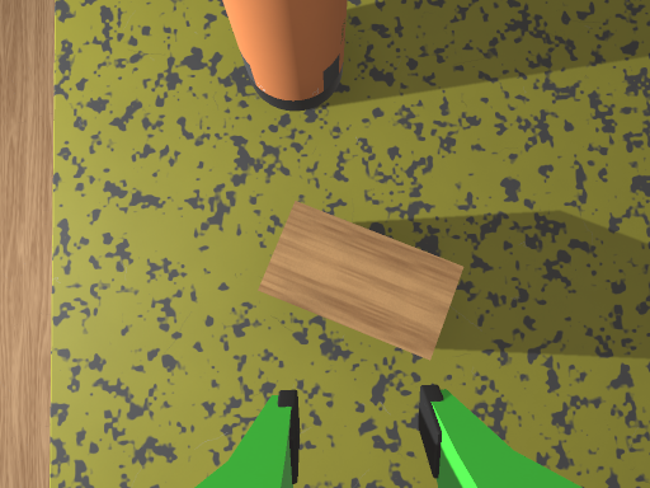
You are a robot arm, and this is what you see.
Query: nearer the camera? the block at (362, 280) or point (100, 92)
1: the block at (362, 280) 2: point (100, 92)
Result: 1
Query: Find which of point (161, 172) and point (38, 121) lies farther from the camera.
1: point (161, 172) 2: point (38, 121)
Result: 2
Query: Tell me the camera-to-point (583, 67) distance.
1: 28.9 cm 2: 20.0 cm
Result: 1
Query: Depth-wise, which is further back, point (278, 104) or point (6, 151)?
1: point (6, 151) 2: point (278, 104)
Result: 1
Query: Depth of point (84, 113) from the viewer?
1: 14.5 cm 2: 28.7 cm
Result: 2
